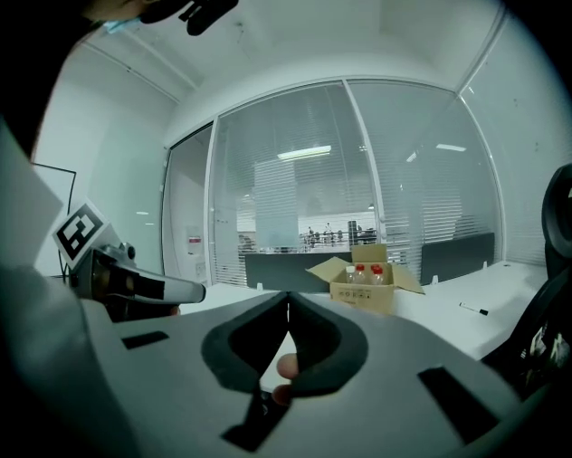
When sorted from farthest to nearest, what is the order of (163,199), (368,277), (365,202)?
(163,199), (365,202), (368,277)

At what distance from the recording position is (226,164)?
1046 mm

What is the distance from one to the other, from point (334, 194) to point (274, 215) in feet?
1.372

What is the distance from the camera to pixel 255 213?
3.171ft

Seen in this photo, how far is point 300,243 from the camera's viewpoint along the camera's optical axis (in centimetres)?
87.5

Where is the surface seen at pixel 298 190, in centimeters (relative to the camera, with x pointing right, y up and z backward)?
(8.1, 25.5, -87.8)

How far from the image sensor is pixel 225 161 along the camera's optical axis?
1050 mm

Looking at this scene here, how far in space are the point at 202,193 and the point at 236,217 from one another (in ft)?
6.201

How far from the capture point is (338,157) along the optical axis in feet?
2.604

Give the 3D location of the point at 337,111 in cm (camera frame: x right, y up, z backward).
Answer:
(38.3, 87.5, -78.8)

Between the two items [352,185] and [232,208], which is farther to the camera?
[232,208]

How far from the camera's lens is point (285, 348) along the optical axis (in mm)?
367

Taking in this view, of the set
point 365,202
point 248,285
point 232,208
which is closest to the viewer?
point 365,202

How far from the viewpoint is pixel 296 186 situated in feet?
2.889

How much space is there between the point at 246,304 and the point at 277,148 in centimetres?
105.5

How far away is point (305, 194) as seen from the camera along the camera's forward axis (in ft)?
2.833

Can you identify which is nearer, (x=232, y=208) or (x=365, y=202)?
(x=365, y=202)

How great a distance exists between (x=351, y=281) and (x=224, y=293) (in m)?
0.764

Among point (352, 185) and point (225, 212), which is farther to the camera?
point (225, 212)

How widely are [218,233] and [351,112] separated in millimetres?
1404

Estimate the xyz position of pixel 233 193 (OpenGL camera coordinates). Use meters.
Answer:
(-0.412, 0.282, -1.019)

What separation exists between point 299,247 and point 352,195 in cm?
47.4

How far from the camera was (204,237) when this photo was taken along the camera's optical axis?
105.0cm
